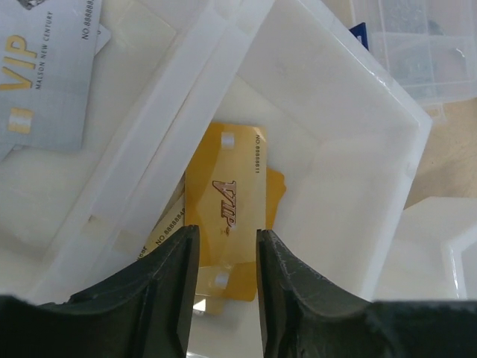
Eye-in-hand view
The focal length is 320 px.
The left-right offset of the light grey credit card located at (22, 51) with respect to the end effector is 10 centimeters to the left.
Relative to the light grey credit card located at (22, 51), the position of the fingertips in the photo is lower.
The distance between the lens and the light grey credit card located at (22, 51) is 15 centimeters.
